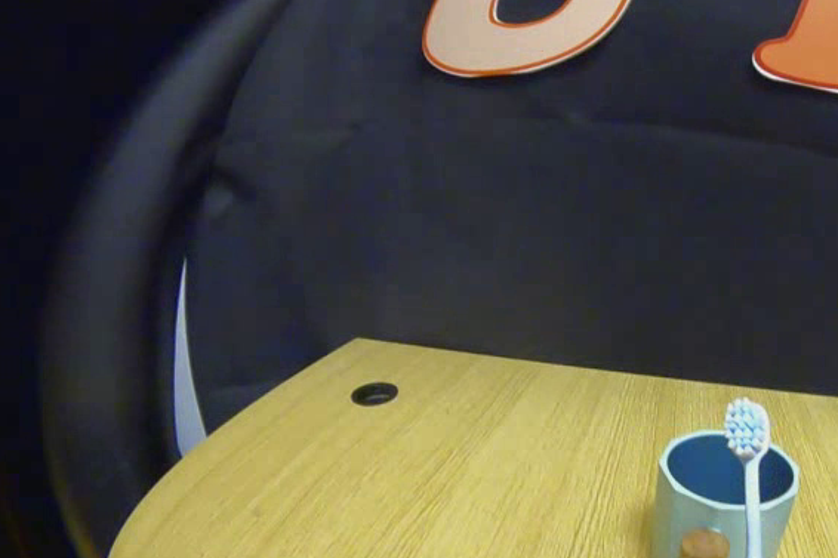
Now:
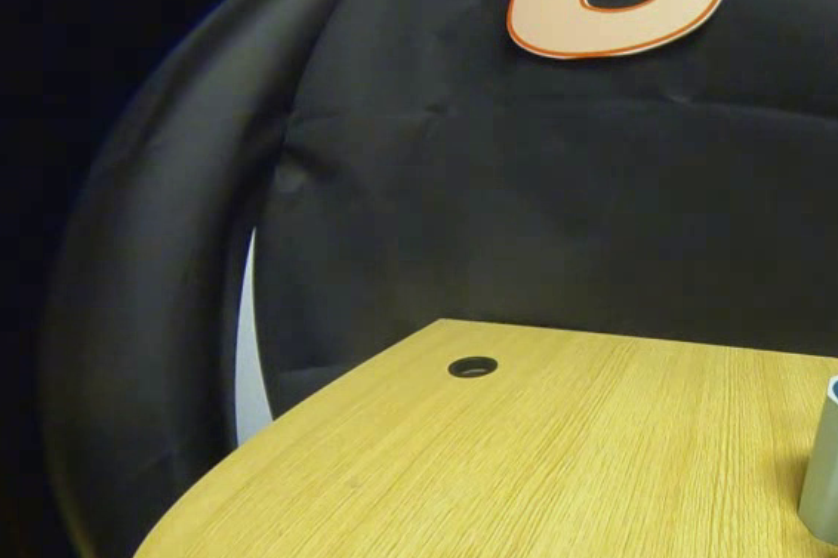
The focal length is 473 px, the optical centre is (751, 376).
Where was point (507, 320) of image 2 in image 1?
[417, 342]
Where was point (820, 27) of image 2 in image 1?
[727, 36]
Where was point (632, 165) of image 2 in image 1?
[529, 187]
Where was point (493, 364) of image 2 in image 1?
[394, 391]
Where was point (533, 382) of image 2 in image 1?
[427, 413]
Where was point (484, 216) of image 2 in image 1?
[393, 239]
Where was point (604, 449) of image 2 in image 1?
[476, 487]
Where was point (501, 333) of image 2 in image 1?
[408, 356]
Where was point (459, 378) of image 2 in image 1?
[360, 405]
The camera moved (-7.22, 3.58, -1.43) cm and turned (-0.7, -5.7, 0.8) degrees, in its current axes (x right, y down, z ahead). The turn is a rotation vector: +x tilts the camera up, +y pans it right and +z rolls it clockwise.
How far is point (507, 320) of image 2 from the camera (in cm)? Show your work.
In image 1: (417, 342)
Lens distortion: too large to triangulate
Depth ≈ 61.1 cm
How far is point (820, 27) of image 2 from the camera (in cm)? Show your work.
In image 1: (727, 36)
Lens distortion: too large to triangulate
Depth ≈ 40.3 cm
